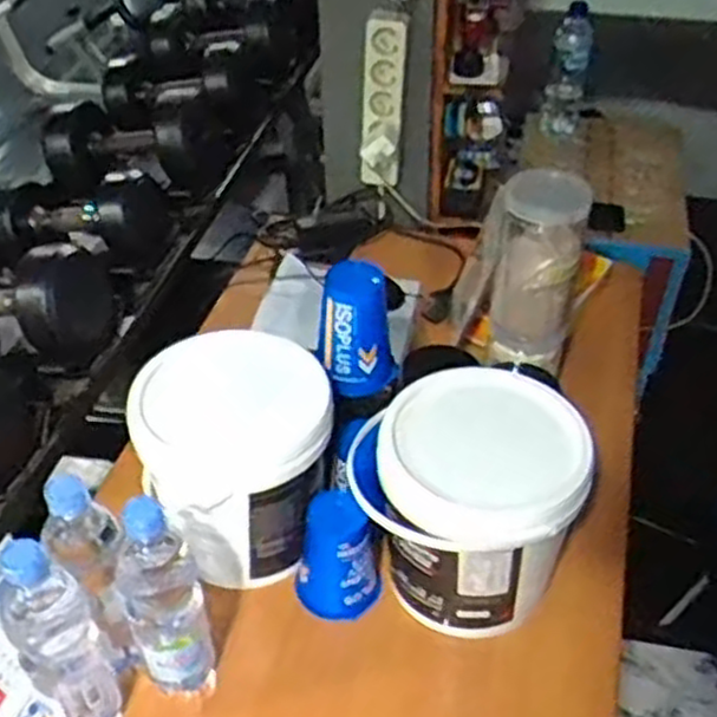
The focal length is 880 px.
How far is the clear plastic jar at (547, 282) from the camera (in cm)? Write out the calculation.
Opposite edges: (553, 169), (516, 363)
Physical size ≈ 23.2 cm
Size in pixels = sqrt((553 - 516)^2 + (363 - 169)^2) = 197 px
Depth = focal length * physical size / size in pixels = 880 * 23.2 / 197 = 103.6 cm
